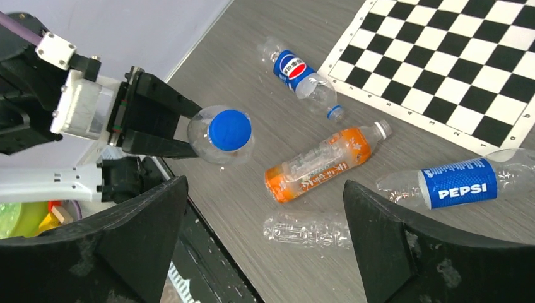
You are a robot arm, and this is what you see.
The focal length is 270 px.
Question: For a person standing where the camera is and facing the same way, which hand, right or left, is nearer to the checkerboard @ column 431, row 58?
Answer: right

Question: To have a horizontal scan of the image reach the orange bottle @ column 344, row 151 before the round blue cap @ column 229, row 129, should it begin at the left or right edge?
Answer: right

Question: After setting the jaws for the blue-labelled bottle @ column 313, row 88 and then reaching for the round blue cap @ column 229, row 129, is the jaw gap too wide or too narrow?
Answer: too wide

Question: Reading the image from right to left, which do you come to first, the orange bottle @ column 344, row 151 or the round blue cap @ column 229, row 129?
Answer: the orange bottle

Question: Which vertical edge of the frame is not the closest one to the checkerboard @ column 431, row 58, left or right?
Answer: left

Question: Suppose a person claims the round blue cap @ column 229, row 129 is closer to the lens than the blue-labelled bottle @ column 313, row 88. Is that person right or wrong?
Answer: right

